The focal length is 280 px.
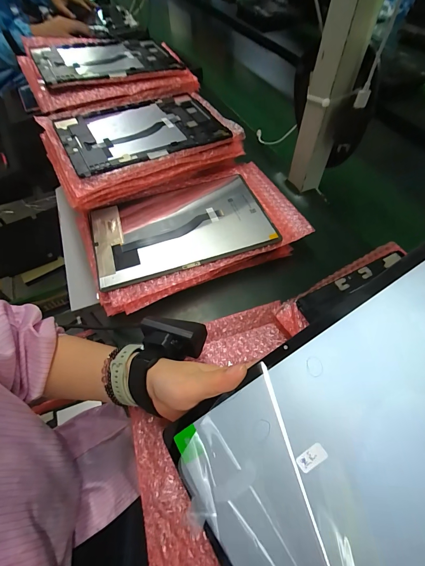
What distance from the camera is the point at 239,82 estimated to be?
2.623 ft

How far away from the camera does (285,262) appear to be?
16.40 inches

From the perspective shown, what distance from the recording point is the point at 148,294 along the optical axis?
13.85 inches

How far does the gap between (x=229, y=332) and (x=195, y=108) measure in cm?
40.8

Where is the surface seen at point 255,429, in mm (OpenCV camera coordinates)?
(32, 109, 210)

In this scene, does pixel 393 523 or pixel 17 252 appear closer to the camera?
pixel 393 523

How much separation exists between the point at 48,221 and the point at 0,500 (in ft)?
3.875

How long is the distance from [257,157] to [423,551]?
0.570m

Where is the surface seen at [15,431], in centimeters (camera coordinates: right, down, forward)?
(-18.3, 13.8, 26.3)

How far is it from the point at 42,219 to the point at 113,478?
1120 mm

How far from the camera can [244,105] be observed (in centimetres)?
78.9

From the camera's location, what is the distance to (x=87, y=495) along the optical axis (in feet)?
1.199

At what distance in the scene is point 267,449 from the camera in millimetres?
206

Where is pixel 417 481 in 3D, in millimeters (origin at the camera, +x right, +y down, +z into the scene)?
(119, 115, 164)

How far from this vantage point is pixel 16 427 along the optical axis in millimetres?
263

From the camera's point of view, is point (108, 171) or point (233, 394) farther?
point (108, 171)

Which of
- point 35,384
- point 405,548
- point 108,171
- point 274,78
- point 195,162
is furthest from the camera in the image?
point 274,78

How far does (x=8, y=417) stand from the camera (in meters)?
0.256

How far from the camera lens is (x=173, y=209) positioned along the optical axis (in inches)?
18.73

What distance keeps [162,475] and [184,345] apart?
0.127 m

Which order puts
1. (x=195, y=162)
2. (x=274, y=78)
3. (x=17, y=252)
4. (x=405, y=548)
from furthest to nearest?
(x=17, y=252) → (x=274, y=78) → (x=195, y=162) → (x=405, y=548)

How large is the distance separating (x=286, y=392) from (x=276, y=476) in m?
0.060
